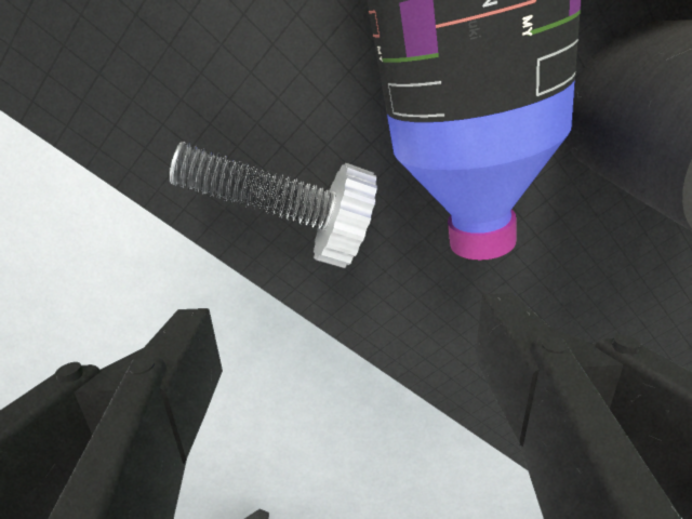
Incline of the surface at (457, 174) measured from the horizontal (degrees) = 41
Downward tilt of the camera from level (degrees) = 57
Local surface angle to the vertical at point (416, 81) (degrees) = 42
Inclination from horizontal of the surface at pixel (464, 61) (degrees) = 19
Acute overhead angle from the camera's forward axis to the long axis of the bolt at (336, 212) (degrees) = 64
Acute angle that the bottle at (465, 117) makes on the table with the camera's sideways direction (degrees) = 76
